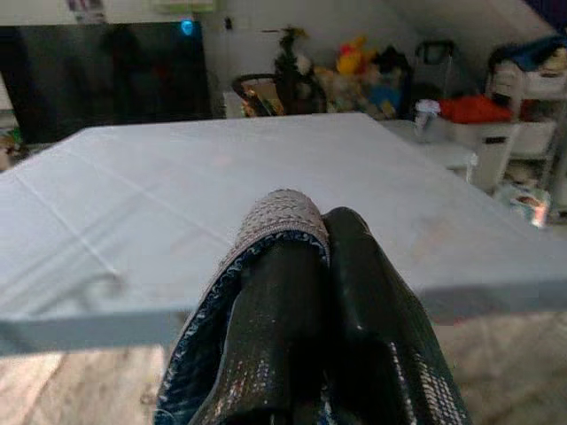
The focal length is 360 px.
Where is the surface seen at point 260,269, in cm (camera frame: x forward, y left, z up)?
(6.6, 0.4, -1.1)

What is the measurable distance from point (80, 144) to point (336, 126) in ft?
1.971

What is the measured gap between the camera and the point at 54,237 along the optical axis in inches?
15.34

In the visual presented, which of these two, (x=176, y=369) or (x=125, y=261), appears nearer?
(x=176, y=369)

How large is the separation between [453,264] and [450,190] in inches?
7.24

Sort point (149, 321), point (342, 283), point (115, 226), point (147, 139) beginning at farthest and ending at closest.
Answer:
point (147, 139) → point (115, 226) → point (149, 321) → point (342, 283)

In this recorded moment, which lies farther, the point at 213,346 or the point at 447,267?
the point at 447,267

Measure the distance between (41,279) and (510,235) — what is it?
0.463 metres

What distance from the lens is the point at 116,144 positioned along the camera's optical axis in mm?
814

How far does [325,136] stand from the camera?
82.4 cm

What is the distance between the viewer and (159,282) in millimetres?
319

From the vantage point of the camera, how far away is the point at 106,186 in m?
0.525

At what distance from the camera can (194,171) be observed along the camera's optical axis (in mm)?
580

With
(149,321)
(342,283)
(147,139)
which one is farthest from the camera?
(147,139)

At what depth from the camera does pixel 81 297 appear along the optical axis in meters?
0.301

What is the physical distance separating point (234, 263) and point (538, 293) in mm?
355

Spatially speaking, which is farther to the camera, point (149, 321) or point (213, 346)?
point (149, 321)

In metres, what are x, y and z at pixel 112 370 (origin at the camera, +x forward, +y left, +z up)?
(1.082, 0.514, -0.490)

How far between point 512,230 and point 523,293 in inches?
3.51

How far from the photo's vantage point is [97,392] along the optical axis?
40.00 inches

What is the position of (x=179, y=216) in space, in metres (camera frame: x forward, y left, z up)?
(0.430, 0.124, -0.010)

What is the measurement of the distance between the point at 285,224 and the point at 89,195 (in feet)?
1.646

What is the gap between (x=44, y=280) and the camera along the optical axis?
32.1 centimetres
